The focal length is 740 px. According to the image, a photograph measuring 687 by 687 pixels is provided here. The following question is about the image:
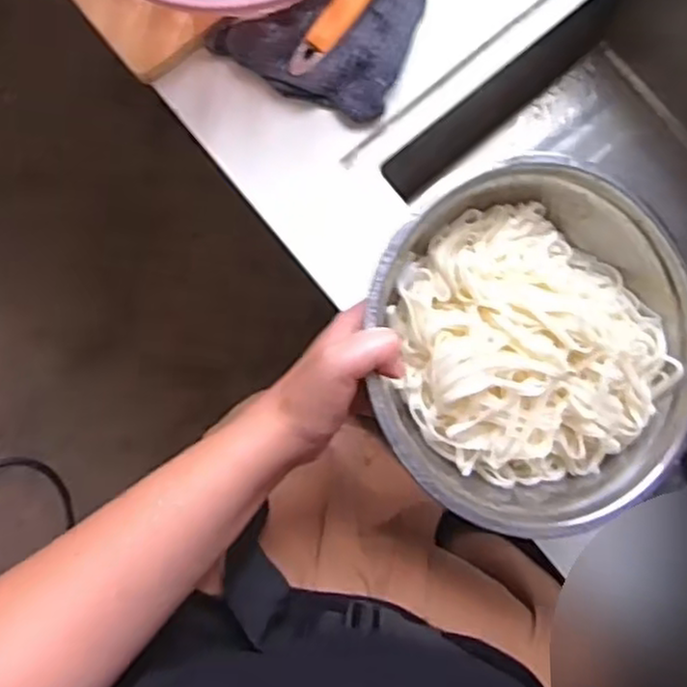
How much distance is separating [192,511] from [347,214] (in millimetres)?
353

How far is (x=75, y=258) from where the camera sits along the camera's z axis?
158.3 cm

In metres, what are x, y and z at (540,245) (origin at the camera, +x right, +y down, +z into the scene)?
(0.127, -0.064, 0.452)

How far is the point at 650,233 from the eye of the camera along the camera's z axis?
17.84 inches

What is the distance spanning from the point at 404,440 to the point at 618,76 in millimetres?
643

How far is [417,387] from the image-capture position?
1.474 ft

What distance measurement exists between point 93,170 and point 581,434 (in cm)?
134.9

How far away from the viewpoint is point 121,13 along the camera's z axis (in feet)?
2.187

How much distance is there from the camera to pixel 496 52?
67.0 centimetres

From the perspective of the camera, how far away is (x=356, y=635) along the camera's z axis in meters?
0.397

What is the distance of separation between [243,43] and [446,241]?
1.062 ft

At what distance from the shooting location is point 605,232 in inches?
18.74

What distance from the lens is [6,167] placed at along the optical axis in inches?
61.61

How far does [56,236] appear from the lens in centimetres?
157.7

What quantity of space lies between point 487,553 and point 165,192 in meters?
1.221

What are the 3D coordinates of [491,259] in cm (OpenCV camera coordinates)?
(9.5, -5.5, 45.0)

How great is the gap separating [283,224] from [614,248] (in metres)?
0.306

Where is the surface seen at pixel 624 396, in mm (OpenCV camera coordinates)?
(184, 32, 466)
